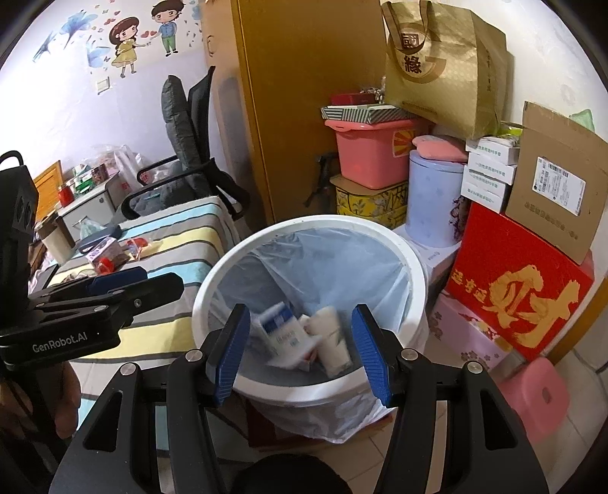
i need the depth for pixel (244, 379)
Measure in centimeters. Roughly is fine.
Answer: 16cm
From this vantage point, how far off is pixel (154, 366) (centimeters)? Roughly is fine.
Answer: 18cm
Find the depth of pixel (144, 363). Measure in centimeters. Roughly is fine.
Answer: 18cm
